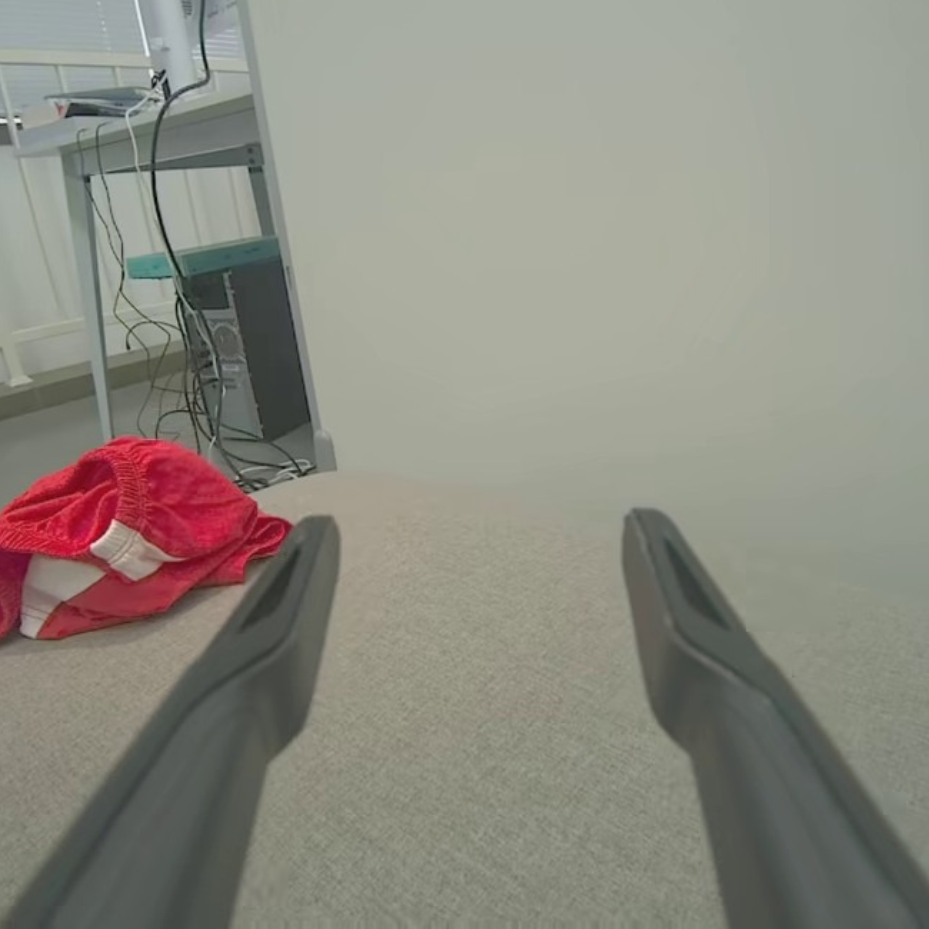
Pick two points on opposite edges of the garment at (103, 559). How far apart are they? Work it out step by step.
Actual size ≈ 9.5 cm
Opposite edges: (68, 466), (127, 622)
Size in pixels = √((127 - 68)² + (622 - 466)²) = 167 px
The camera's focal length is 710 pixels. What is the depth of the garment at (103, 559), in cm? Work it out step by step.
Depth = focal length × actual size / size in pixels = 710 × 9.5 / 167 = 40.4 cm
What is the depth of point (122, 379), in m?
2.23
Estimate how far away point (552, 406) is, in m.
0.83
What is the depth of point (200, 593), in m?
0.43
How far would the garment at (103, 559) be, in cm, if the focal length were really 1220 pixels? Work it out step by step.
Depth = focal length × actual size / size in pixels = 1220 × 9.5 / 167 = 69.4 cm
